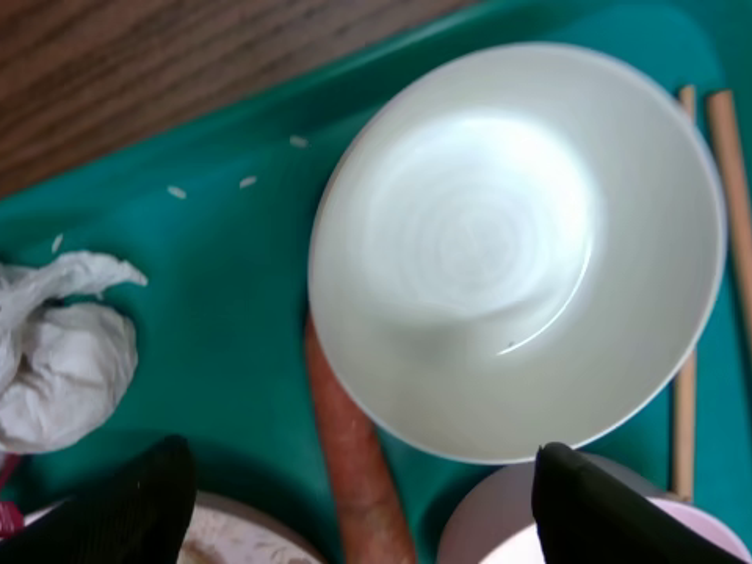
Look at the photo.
1. Based on the wrist camera, what up or down move of the end effector aligns it with the teal tray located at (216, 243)?
0.5 cm up
2. Along the gripper's forward direction, how far do the fingertips have left to the teal tray?
Options: 6.7 cm | 10.0 cm | 4.5 cm
10.0 cm
3. Must the jaws be moved left so they line up with the teal tray?
Options: No | Yes
Yes
